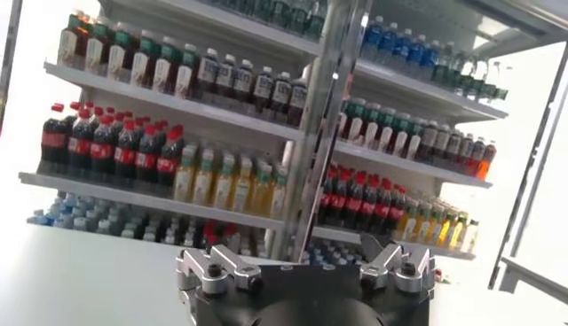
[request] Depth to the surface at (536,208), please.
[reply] 93.2 in
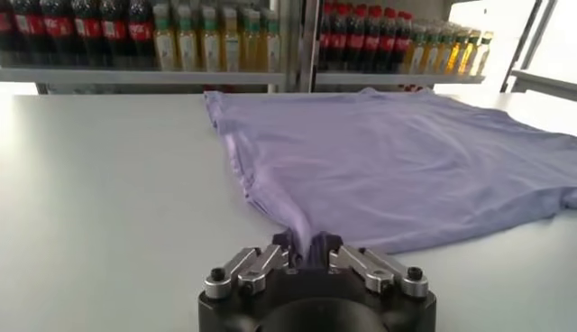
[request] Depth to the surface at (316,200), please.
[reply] 11.5 in
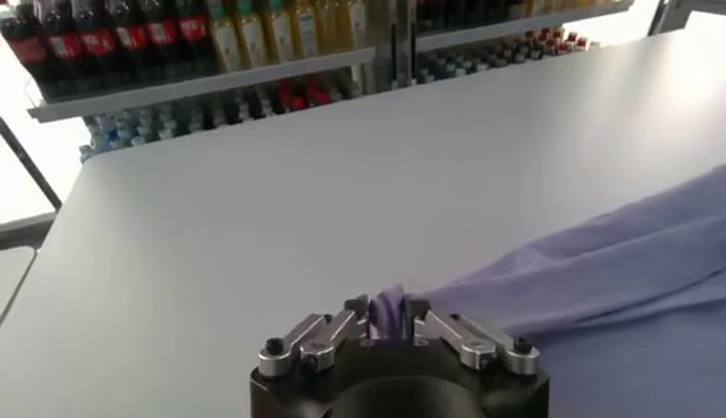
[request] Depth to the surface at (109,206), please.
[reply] 16.8 in
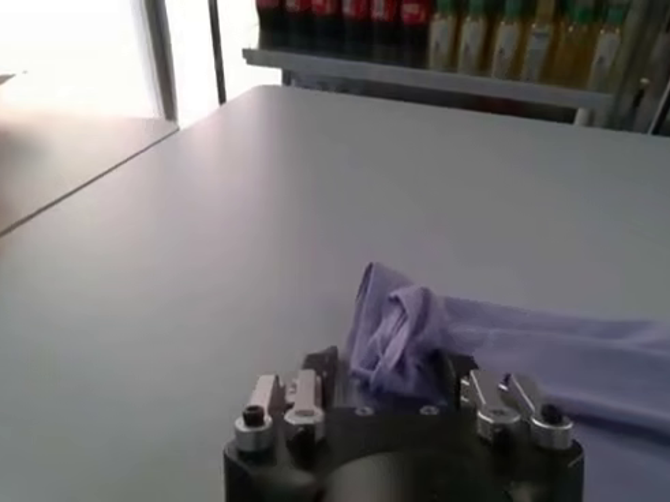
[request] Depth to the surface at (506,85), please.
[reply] 40.2 in
